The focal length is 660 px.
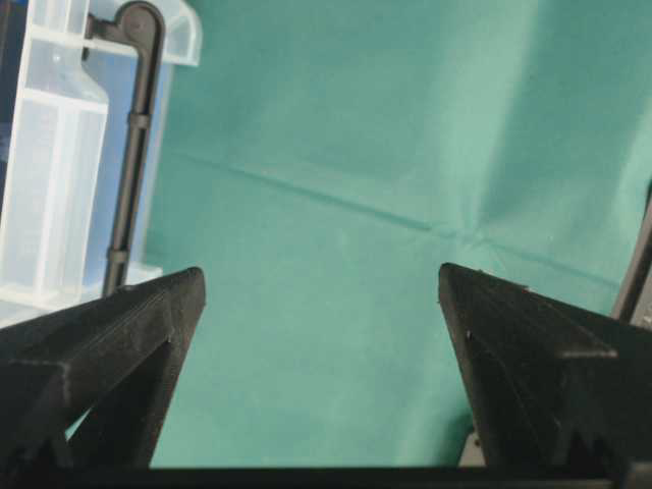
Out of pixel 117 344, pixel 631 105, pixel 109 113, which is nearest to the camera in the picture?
pixel 117 344

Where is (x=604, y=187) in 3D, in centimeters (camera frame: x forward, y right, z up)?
(36.0, 15.3, 3.7)

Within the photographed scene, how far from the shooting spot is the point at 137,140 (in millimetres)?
278

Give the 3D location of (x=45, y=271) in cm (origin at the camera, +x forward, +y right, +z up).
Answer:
(22.6, -9.5, -0.6)

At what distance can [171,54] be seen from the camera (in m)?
0.344

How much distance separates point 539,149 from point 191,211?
0.655 ft

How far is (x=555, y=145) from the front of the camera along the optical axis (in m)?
0.359

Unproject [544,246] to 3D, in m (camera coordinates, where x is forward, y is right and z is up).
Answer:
(0.369, 0.124, 0.005)

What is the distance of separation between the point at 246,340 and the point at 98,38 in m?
0.205

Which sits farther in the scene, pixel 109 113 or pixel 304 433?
pixel 304 433

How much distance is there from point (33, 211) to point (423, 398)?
0.254 metres

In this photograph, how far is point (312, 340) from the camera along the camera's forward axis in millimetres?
395

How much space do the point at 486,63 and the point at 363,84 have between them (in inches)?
2.63

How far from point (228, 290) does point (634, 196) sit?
0.234 metres

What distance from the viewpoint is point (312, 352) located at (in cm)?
39.6

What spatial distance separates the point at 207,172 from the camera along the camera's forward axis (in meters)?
0.382

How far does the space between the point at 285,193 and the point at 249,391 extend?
0.408 ft

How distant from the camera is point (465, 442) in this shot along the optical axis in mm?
395

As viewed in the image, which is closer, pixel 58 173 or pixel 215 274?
pixel 58 173

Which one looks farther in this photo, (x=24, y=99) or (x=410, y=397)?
(x=410, y=397)

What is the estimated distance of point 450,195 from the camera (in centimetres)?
37.0

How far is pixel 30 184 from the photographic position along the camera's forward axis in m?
0.219

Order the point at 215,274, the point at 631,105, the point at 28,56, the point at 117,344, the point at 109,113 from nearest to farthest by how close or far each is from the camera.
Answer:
the point at 117,344 → the point at 28,56 → the point at 109,113 → the point at 631,105 → the point at 215,274
